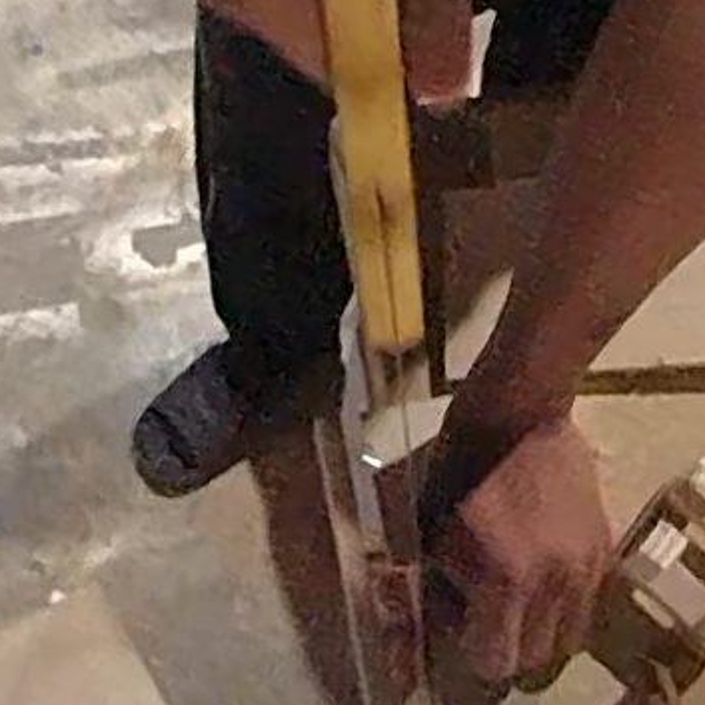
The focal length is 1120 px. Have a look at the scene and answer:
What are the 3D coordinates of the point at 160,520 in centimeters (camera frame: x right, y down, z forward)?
(-22.3, 19.5, 129.0)

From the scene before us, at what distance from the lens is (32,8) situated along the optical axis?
1.470 metres

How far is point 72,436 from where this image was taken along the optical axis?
4.357 ft

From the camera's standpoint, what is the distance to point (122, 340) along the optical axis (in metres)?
1.354

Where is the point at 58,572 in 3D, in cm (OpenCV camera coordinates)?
(-33.7, 25.3, 127.4)

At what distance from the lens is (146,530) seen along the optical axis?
4.219ft

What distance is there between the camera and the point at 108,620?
4.118ft

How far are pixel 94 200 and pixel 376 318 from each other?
3.592 ft

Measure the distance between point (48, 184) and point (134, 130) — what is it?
5.06 inches

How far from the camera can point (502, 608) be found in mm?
490

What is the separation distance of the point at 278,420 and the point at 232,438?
5.8 centimetres

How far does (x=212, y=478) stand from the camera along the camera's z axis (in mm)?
1300

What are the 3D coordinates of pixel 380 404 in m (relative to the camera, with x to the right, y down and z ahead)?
(0.014, 0.027, 0.564)

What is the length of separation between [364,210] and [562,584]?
0.225 metres

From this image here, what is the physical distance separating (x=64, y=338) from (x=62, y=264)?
0.092 meters

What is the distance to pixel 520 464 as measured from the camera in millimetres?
501

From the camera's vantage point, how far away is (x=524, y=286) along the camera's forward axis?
46.1cm
